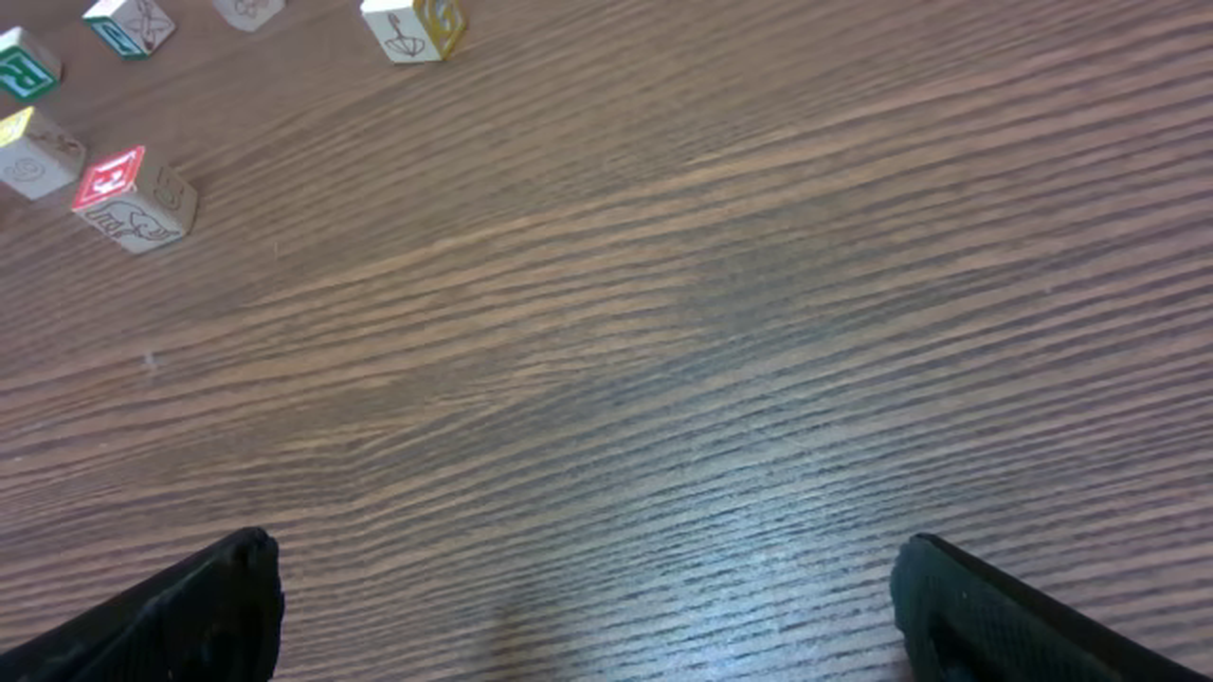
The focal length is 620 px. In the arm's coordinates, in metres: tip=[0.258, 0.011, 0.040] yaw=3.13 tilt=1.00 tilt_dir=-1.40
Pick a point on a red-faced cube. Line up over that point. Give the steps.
Red-faced cube: pixel (137, 201)
Spot straight below the gripper: (662, 610)
Offset right in the image: about -0.214 m
Offset up in the image: about 0.161 m
Image right, in the arm's axes = (cos(yaw), sin(yaw)) = (cos(3.13), sin(3.13)) = (-1.000, 0.012)
Image up, in the arm's axes = (-sin(yaw), cos(yaw)) = (-0.012, -1.000)
Move = offset right * image right + offset up * image up = -0.214 * (-1.000, 0.012) + 0.161 * (-0.012, -1.000) = (0.212, -0.164) m
Goal = tip + move = (0.258, 0.011) + (0.212, -0.164) = (0.470, -0.153) m
Distance to move = sqrt(0.212^2 + (-0.164)^2) = 0.268 m
Lined up to begin with (within 0.02 m)? 0.268 >= 0.02, so no
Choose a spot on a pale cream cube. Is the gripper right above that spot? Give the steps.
Pale cream cube: pixel (40, 150)
Spot straight below the gripper: (662, 610)
Offset right in the image: about -0.319 m
Offset up in the image: about 0.227 m
Image right, in the arm's axes = (cos(yaw), sin(yaw)) = (cos(3.13), sin(3.13)) = (-1.000, 0.012)
Image up, in the arm's axes = (-sin(yaw), cos(yaw)) = (-0.012, -1.000)
Move = offset right * image right + offset up * image up = -0.319 * (-1.000, 0.012) + 0.227 * (-0.012, -1.000) = (0.316, -0.231) m
Goal = tip + move = (0.258, 0.011) + (0.316, -0.231) = (0.574, -0.220) m
Distance to move = sqrt(0.316^2 + (-0.231)^2) = 0.391 m
Lined up (within 0.02 m)? 0.391 >= 0.02, so no
